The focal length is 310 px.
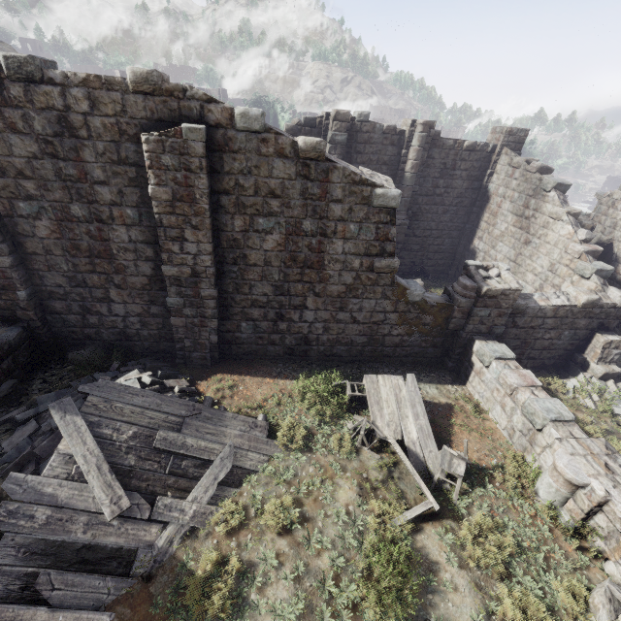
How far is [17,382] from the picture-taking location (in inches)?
326

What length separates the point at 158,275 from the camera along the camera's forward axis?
873cm

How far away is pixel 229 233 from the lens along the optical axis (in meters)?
8.28

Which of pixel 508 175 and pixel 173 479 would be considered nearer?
pixel 173 479

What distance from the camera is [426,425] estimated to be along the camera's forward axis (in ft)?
26.6

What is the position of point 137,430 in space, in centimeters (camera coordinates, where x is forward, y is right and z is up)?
(652, -363, -251)

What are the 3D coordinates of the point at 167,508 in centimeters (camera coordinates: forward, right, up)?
(586, -270, -375)

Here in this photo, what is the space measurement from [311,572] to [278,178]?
8252mm

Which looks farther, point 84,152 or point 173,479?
point 84,152

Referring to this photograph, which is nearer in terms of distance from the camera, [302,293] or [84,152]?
[84,152]

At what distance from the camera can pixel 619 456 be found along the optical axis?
6.77m

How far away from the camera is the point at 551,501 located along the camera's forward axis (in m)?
6.82

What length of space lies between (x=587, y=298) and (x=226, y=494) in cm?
1239

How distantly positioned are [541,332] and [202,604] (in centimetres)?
1239

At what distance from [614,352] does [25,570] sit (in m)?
16.6

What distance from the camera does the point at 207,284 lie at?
8586 millimetres

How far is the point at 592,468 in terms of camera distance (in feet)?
21.2

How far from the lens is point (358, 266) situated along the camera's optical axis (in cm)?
915

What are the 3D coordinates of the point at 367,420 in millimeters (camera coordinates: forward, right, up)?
(8125, 1485, -2882)

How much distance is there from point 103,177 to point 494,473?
1173 cm

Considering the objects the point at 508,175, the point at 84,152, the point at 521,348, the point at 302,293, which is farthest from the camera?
the point at 508,175

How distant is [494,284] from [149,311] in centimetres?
1059

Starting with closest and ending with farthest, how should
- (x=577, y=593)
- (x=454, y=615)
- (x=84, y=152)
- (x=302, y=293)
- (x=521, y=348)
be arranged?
(x=454, y=615) < (x=577, y=593) < (x=84, y=152) < (x=302, y=293) < (x=521, y=348)
